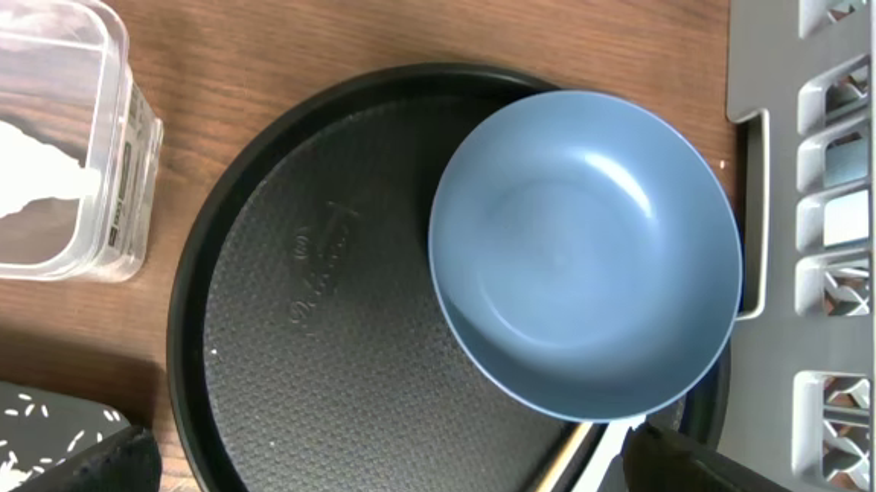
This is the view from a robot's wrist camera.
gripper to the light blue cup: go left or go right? right
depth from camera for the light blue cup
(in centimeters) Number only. 34.4
